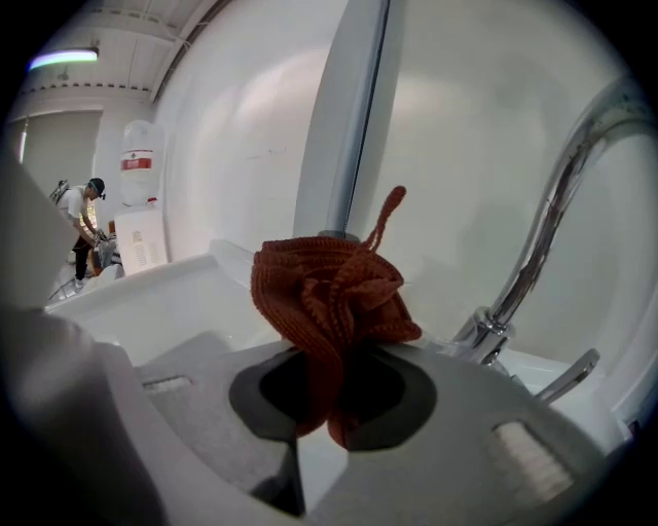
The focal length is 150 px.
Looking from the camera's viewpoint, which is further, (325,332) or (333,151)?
(333,151)

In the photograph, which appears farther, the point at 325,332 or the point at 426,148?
the point at 426,148

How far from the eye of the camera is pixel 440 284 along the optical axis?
0.987 feet

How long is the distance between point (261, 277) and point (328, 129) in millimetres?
275

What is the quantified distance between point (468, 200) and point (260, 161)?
40.8 cm

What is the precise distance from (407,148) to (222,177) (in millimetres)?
425

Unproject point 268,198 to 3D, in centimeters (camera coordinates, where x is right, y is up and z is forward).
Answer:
(-11.1, 10.6, 25.1)

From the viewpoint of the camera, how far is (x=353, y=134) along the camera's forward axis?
0.29 meters

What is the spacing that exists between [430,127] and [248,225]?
0.43 meters

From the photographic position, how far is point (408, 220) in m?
0.30

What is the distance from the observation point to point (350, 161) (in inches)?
12.41

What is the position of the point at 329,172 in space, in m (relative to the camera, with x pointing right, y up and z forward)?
(-0.005, 0.165, 0.271)

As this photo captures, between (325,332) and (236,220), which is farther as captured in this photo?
(236,220)

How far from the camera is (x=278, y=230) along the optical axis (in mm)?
258

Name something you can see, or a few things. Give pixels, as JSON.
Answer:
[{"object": "red cloth", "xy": [332, 292]}, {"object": "faucet", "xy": [534, 237]}]

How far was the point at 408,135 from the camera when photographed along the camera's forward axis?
0.26 metres

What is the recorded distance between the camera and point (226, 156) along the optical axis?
0.28 m

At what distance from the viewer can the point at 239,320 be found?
0.731 feet
